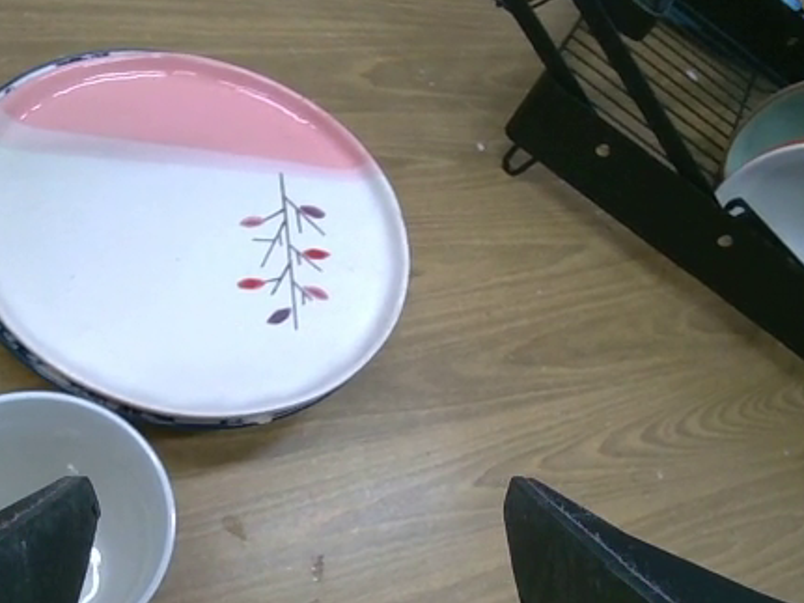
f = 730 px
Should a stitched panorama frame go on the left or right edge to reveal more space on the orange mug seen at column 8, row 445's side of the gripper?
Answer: left
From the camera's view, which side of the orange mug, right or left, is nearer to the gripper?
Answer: right
